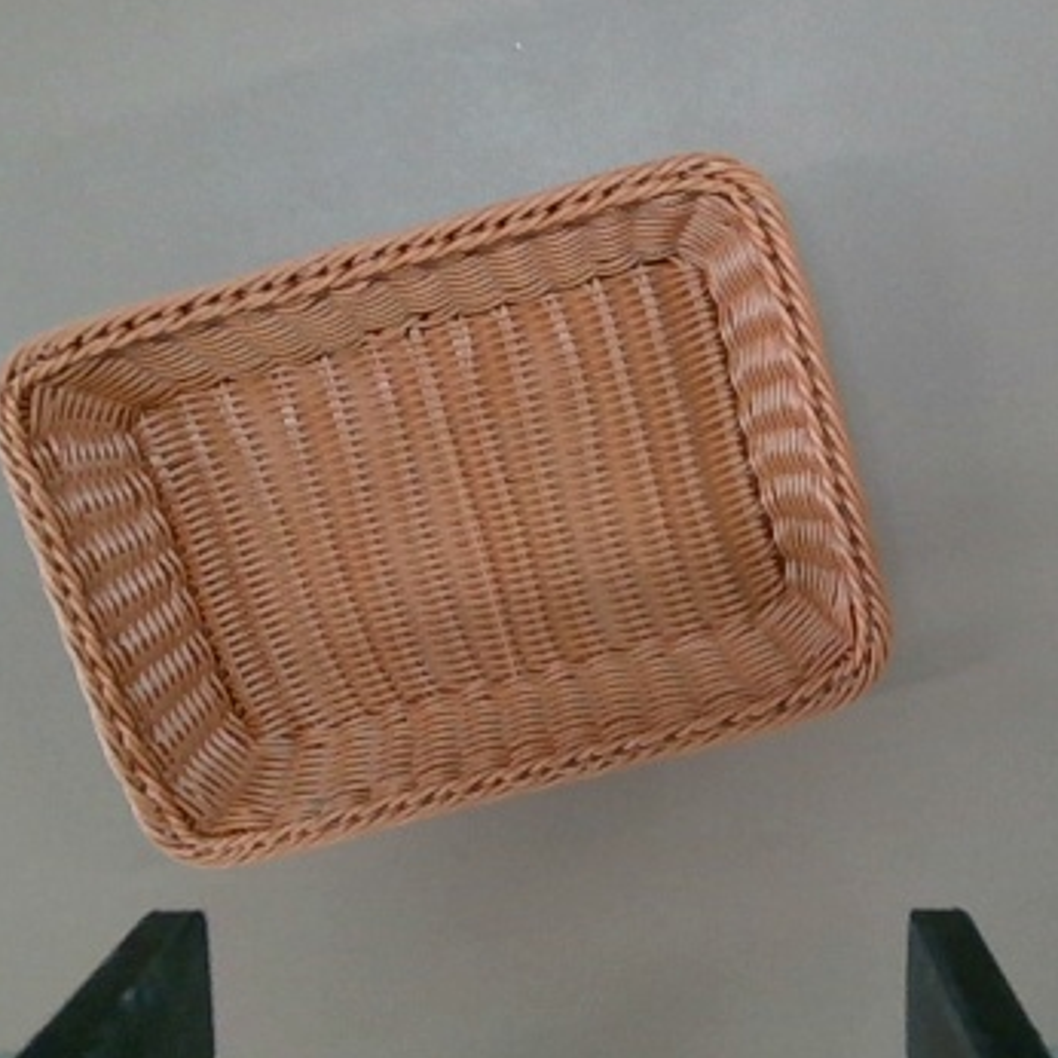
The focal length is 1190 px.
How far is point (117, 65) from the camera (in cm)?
52.6
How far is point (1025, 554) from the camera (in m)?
0.56
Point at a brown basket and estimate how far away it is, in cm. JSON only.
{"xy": [444, 255], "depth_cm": 48.3}
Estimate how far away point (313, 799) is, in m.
0.53
